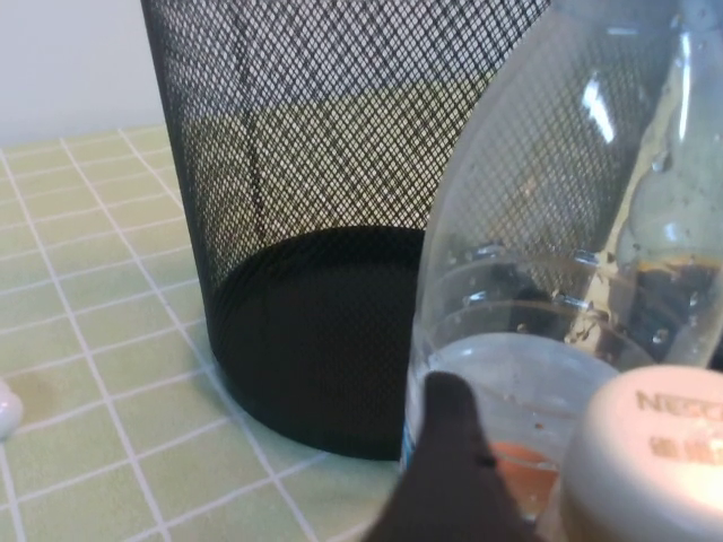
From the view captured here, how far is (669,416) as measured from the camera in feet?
0.290

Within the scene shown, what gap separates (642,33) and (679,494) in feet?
0.235

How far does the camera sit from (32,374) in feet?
1.125

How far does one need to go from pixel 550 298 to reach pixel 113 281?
0.332 metres

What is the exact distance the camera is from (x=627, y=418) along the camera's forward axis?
0.290 ft

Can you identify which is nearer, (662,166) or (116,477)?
(662,166)

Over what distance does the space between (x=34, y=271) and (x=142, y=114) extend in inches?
9.97

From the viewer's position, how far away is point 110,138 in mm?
603

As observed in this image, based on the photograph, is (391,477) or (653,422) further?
(391,477)

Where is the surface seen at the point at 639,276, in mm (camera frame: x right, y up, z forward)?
(54, 1, 132)

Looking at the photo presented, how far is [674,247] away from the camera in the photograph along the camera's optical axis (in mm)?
128

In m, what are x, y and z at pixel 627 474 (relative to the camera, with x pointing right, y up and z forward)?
(0.033, -0.023, 0.083)

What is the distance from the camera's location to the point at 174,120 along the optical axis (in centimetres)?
26.9

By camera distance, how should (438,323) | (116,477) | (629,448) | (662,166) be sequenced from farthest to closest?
(116,477) > (438,323) > (662,166) > (629,448)

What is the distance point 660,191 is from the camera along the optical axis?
0.124m

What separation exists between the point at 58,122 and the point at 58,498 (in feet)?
1.349

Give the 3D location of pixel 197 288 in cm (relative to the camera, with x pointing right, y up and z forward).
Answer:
(-9.6, -0.5, 40.9)

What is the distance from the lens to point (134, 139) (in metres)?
0.602

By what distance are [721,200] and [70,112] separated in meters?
0.581

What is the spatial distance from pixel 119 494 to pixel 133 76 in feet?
1.416

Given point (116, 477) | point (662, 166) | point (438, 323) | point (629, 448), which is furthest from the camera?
point (116, 477)

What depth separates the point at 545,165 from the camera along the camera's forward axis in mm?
126

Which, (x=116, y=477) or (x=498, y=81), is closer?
(x=498, y=81)
